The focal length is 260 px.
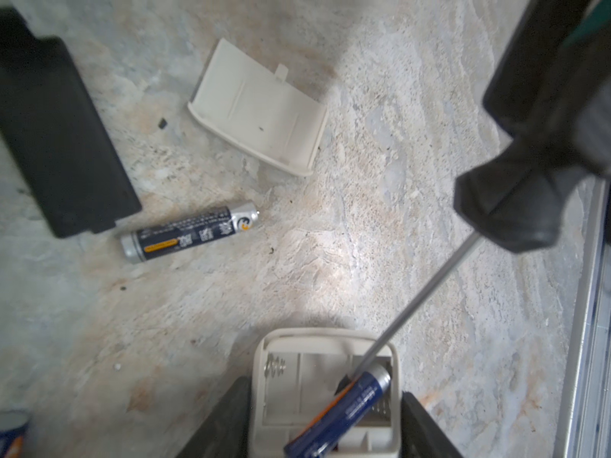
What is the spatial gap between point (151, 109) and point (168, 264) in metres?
0.051

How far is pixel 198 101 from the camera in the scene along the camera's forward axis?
9.9 centimetres

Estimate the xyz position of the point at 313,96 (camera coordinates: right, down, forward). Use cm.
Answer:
(0.4, -5.6, 11.9)

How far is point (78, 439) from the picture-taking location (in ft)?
0.257

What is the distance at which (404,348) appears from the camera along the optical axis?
126 mm

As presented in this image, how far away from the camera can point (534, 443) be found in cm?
15.9

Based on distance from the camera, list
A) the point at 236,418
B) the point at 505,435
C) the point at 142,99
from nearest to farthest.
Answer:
the point at 236,418 → the point at 142,99 → the point at 505,435

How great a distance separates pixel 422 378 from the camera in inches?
5.04

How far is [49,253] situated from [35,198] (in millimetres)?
15

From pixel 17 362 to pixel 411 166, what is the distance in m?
0.168

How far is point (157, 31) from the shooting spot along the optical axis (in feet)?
0.323

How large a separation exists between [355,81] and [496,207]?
101 millimetres

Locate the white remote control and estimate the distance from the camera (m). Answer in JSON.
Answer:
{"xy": [258, 396], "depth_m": 0.081}

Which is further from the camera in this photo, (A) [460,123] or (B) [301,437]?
(A) [460,123]

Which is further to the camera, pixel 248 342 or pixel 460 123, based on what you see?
pixel 460 123

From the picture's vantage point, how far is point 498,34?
178 mm

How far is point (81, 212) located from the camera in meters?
0.083

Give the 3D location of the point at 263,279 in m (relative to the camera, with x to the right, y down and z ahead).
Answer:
(-0.017, 0.019, 0.103)
